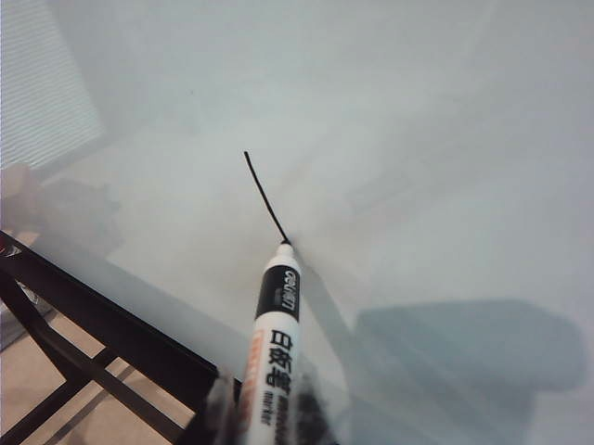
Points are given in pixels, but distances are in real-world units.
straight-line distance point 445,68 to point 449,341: 10 cm
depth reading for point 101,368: 90 cm
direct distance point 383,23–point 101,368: 98 cm
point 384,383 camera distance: 21 cm
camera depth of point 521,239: 12 cm
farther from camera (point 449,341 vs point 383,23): point 449,341
